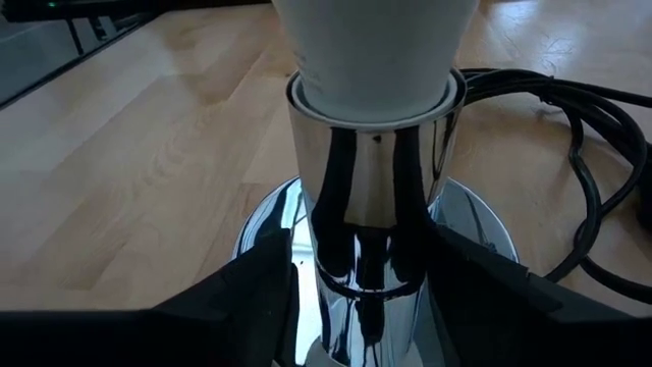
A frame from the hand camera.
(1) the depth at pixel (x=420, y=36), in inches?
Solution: around 2.4 inches
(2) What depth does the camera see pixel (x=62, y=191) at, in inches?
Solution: around 7.2 inches
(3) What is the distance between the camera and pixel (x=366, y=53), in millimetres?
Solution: around 62 millimetres
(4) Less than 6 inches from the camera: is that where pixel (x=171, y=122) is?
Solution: no
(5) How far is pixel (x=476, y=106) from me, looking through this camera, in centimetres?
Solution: around 23.0 centimetres
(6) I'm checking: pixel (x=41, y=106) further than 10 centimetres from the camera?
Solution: yes
